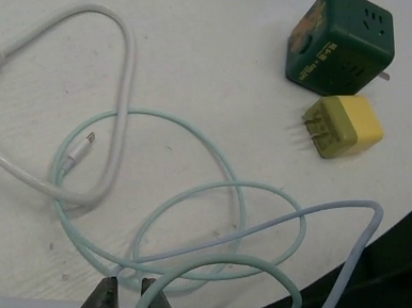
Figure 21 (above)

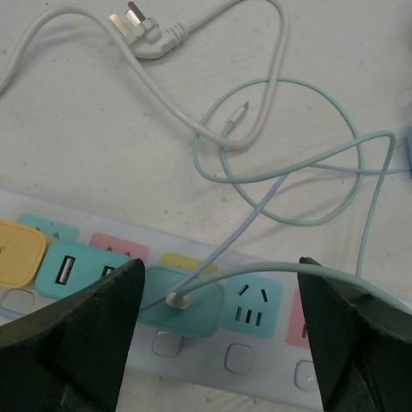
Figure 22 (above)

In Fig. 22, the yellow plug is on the left.
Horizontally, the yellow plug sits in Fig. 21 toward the right.
